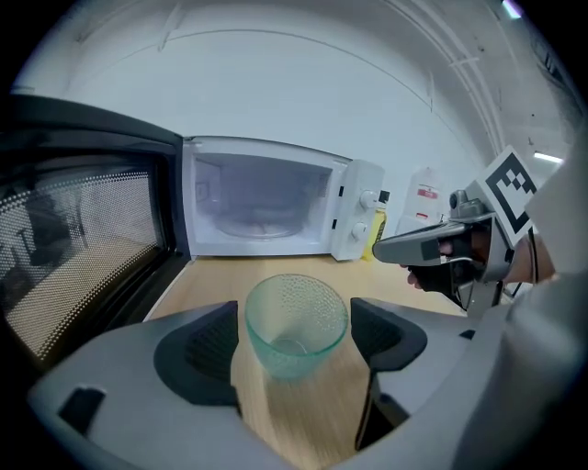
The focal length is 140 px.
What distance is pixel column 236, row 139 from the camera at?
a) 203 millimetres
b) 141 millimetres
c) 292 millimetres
a)
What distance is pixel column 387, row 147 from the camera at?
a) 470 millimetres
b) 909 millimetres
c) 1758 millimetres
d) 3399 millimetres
b)
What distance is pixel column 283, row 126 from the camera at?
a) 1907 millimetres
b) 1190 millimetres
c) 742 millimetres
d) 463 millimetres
c)
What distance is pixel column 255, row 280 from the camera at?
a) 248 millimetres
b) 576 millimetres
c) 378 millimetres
a)
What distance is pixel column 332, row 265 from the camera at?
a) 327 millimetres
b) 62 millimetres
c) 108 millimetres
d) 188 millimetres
a)
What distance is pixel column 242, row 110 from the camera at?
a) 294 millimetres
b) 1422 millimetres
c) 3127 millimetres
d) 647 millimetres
d)
